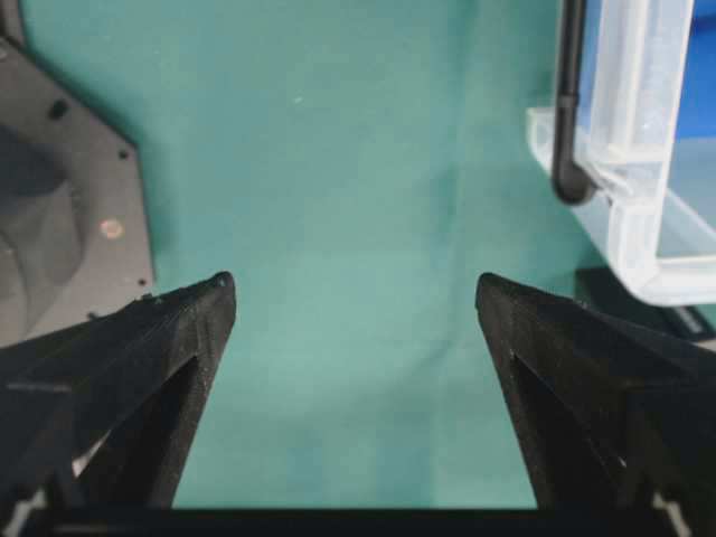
**How far does the point at (578, 311) lie from the point of view of this shot in m? Digits only.**
0.128

**Does the point at (184, 396) appear deeper in the image than the point at (223, 157)?**
No.

**From the camera, how far is the point at (540, 241) in m? Digits only.**
0.440

**Which is closer: the point at (401, 264), the point at (231, 316)?**
point at (231, 316)

**Compute the depth of the point at (371, 291) in camera coordinates. In m, please. Digits only.**
0.454

**Estimate the true distance between the point at (371, 291) and the point at (184, 396). In m, please. Digits only.**
0.318

